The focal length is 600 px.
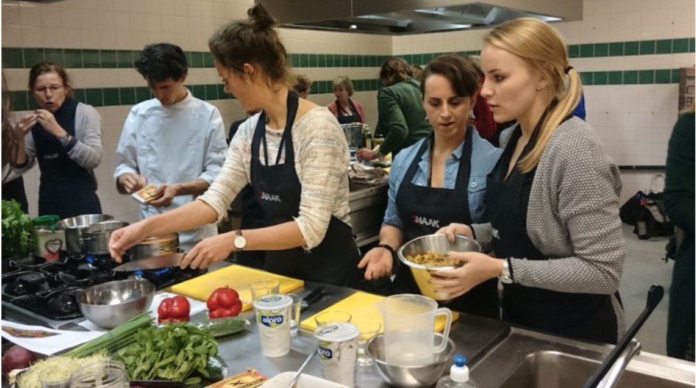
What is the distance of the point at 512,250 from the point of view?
1705 mm

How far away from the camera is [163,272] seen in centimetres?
209

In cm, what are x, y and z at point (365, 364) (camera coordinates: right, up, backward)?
(4, -41, -144)

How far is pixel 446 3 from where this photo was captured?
3.30 m

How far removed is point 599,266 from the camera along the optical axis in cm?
150

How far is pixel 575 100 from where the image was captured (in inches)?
64.6

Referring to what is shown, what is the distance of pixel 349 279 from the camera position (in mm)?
2197

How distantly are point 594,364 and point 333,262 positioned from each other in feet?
3.22

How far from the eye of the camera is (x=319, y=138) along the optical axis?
6.51 ft

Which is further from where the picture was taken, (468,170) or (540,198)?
(468,170)

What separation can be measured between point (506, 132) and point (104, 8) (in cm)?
315

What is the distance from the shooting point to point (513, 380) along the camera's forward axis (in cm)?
140

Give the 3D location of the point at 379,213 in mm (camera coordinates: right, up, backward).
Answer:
(219, -137, -4180)

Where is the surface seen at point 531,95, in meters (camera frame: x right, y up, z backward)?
(0.51, 0.27, -1.67)

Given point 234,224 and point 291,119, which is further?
point 234,224

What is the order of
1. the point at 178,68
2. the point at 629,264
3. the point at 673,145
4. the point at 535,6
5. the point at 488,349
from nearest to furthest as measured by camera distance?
the point at 488,349
the point at 673,145
the point at 178,68
the point at 535,6
the point at 629,264

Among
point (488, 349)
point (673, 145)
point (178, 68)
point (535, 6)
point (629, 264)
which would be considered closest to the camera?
point (488, 349)

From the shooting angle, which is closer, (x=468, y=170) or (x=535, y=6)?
(x=468, y=170)

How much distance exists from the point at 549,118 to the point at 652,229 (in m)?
4.89

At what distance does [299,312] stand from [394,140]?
10.1 feet

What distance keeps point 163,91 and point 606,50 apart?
5003mm

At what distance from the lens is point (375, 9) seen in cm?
344

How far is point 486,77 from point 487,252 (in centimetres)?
58
